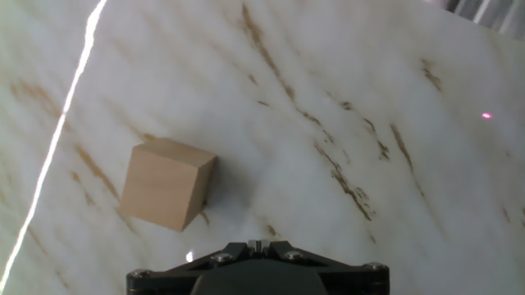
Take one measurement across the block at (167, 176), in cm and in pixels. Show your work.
True size ≈ 7.3 cm
Endpoints: (154, 223), (177, 143)
Apparent size = √((177 - 154)² + (223 - 143)²) = 83 px
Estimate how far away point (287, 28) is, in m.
0.322
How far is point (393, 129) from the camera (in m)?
0.324
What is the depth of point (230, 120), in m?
0.339
